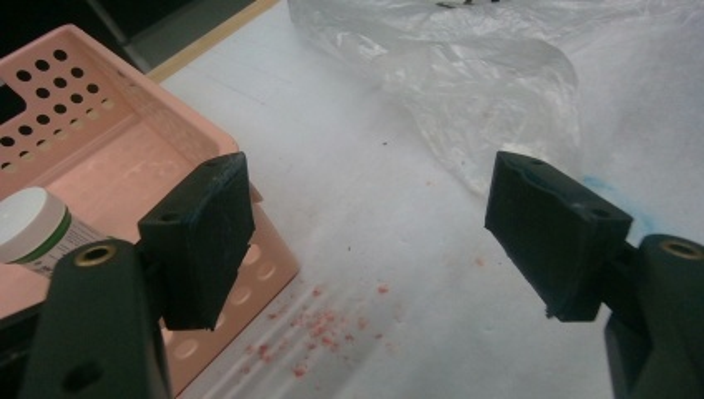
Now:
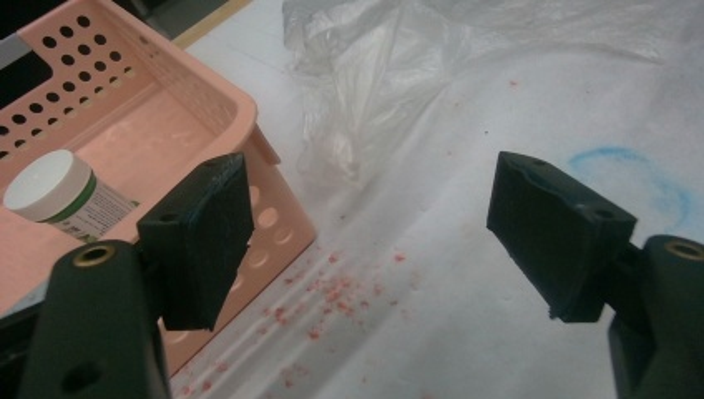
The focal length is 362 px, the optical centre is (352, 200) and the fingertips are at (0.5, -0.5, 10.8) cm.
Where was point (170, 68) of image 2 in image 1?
[147, 101]
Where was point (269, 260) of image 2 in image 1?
[252, 296]
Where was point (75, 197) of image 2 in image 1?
[48, 235]
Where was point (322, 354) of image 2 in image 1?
[308, 392]
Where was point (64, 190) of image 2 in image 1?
[36, 229]
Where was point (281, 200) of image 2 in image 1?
[264, 236]
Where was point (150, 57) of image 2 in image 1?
[127, 89]
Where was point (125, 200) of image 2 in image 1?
[101, 236]
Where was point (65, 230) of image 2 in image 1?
[36, 270]
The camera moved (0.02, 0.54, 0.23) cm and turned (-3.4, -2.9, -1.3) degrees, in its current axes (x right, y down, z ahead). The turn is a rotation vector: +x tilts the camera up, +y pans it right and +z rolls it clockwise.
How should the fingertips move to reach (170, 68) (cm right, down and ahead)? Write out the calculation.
Match in image 1: (147, 101)
Lens distortion: small
With the camera's turn undone = (147, 101) rotated by (3.4, 2.9, 1.3) degrees = (170, 76)
Disparity in y = 76 - 68 = 8 px, too small to triangulate
Estimated depth ≈ 20.4 cm
Right of the camera ≈ -10.4 cm
Down from the camera ≈ -7.5 cm
Offset = (right, down, depth) - fingertips = (-10.4, -7.5, 20.4) - (0.5, -0.5, 10.8) = (-10.9, -7.0, 9.6) cm
Between the fingers? no
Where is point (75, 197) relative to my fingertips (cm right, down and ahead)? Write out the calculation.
Match in image 1: (48, 235)
Lens distortion: small
With the camera's turn undone = (48, 235) rotated by (3.4, 2.9, 1.3) degrees = (78, 206)
Disparity in y = 206 - 197 = 9 px, too small to triangulate
Estimated depth ≈ 18.8 cm
Right of the camera ≈ -14.6 cm
Down from the camera ≈ -0.2 cm
Offset = (right, down, depth) - fingertips = (-14.6, -0.2, 18.8) - (0.5, -0.5, 10.8) = (-15.1, 0.3, 8.0) cm
Between the fingers? no
